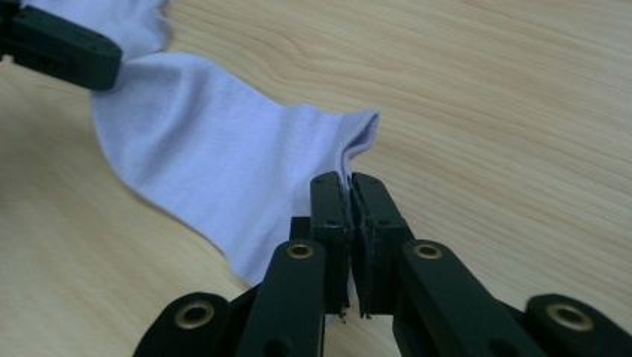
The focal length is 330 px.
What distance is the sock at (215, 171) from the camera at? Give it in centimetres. about 17.9 centimetres
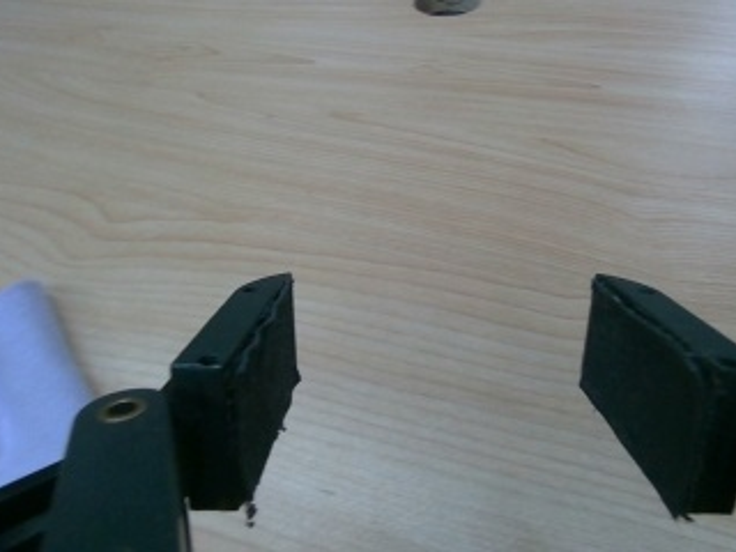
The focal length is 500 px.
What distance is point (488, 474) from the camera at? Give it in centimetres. about 14.8 centimetres
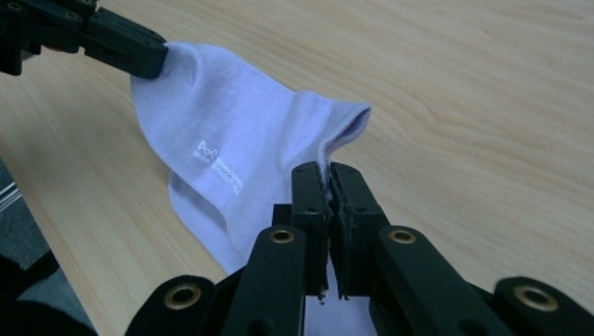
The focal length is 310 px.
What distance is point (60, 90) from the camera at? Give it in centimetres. about 30.9 centimetres
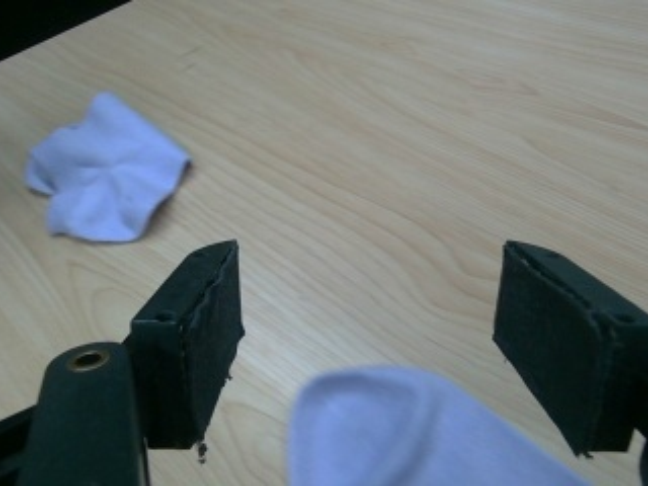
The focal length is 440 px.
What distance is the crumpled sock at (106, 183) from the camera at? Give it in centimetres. about 26.8 centimetres
